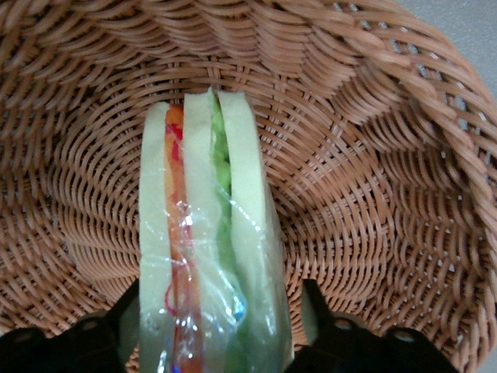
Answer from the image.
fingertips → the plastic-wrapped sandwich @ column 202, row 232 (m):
0.07
